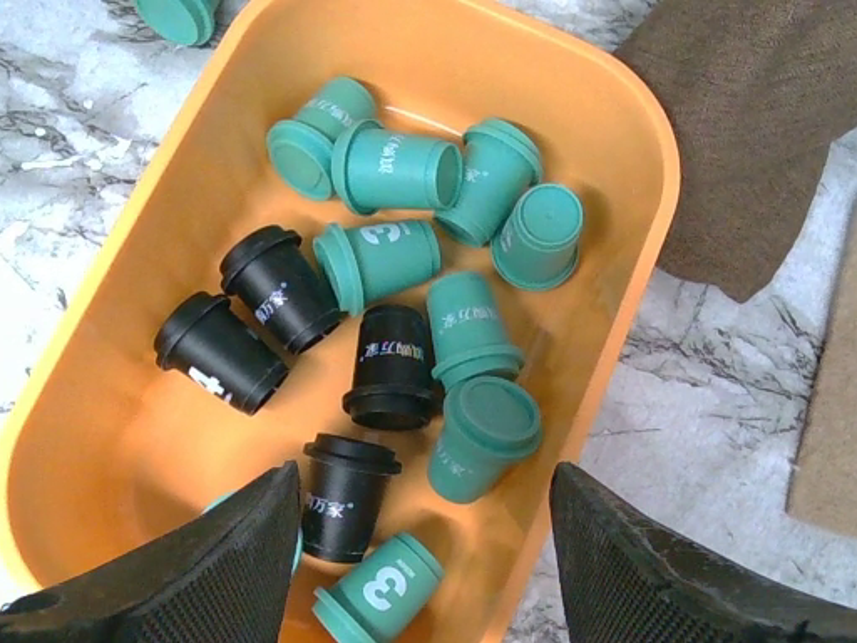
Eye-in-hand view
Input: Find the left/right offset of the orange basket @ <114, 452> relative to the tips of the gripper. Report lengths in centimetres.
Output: left by 11.6 centimetres
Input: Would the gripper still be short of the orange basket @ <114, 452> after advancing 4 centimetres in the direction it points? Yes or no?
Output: yes
